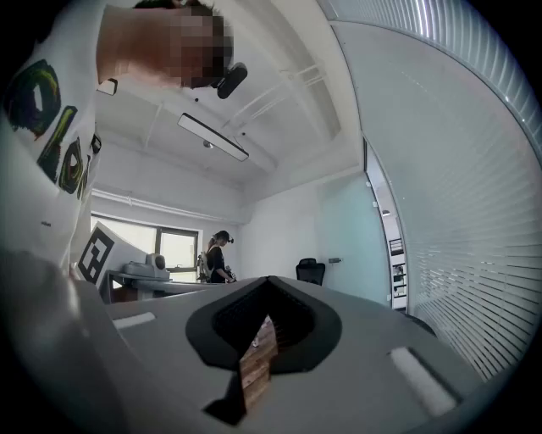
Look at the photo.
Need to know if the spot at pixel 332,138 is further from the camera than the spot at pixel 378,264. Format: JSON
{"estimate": true}
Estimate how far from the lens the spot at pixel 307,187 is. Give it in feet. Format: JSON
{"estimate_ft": 7.8}
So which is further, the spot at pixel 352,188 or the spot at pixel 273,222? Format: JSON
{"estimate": "spot at pixel 273,222"}
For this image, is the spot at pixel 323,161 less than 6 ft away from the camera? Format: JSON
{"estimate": false}
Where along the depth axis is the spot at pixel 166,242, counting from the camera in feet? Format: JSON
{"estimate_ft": 7.1}
